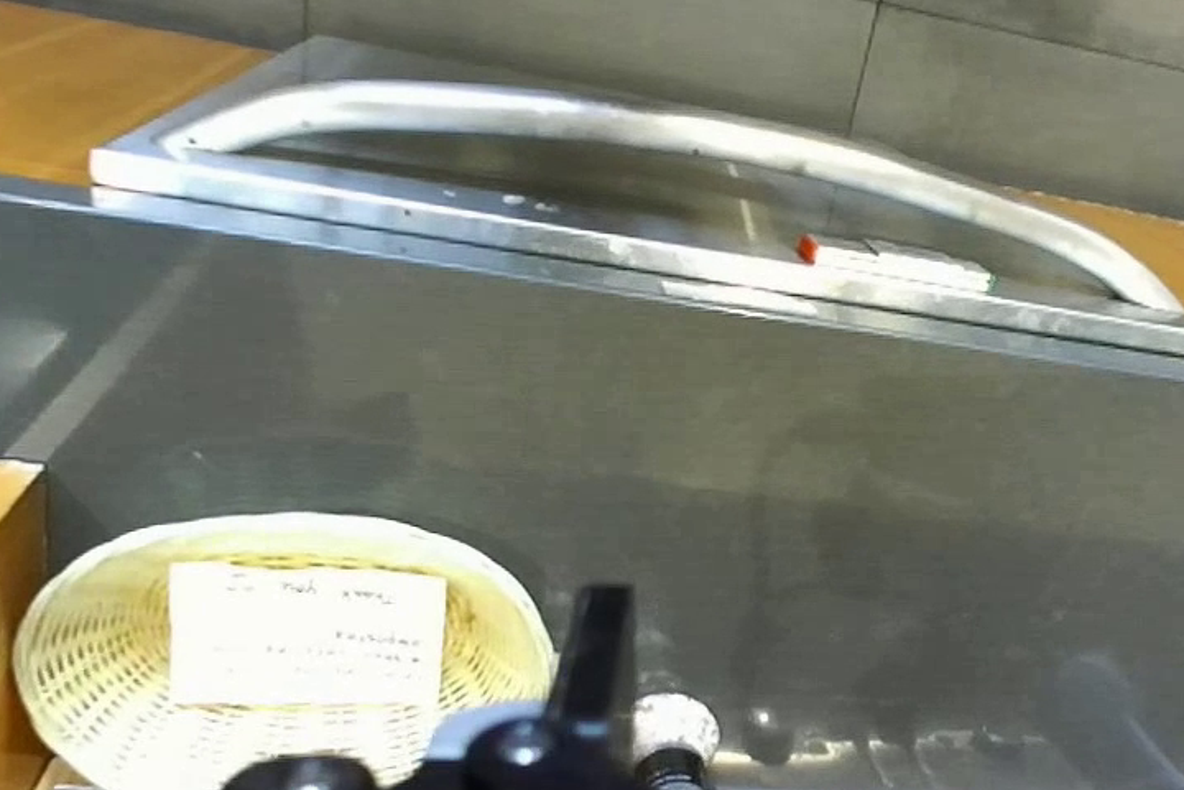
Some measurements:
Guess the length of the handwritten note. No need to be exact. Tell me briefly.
I'd say 12 cm.

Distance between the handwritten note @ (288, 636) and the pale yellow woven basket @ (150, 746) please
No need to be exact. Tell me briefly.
About 8 cm apart.

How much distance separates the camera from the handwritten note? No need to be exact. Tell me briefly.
58 cm from the camera.

